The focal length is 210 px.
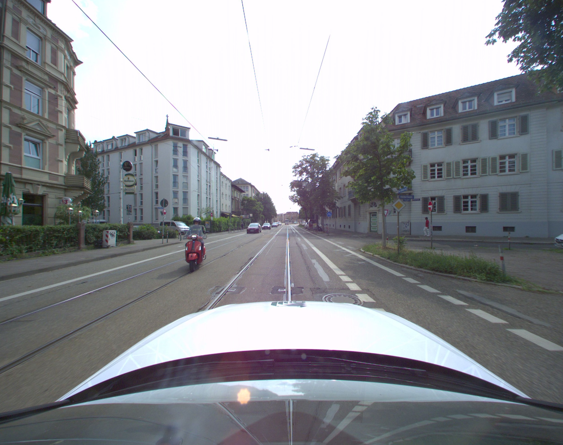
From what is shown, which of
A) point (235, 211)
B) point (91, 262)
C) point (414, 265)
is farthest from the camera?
point (235, 211)

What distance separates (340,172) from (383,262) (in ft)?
17.8

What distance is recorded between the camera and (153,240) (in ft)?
64.1

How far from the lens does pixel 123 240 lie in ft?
46.9

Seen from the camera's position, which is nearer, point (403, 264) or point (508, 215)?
point (403, 264)

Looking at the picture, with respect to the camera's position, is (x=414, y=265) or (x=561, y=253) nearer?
(x=414, y=265)

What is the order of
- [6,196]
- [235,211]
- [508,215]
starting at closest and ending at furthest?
[6,196] < [508,215] < [235,211]

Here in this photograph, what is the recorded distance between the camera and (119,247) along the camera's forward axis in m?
13.2

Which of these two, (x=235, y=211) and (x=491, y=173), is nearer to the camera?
(x=491, y=173)

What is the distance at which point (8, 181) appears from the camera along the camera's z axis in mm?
11122

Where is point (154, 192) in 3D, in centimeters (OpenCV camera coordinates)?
(-2244, -489, 3612)

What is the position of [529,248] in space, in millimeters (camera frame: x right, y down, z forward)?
(12670, 1413, 10941)

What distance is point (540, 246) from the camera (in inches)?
485

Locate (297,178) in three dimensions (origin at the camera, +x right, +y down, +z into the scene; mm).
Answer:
(1946, -6741, 33902)

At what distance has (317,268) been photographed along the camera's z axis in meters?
6.77

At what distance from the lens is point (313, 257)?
8.92m

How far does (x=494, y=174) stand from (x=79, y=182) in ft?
115

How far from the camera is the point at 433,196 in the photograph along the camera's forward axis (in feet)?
69.1

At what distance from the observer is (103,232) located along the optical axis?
12.6 meters

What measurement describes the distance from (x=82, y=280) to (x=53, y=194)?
14985mm

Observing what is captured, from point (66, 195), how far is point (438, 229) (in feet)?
107

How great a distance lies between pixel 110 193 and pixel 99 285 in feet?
153

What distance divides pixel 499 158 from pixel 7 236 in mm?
35842
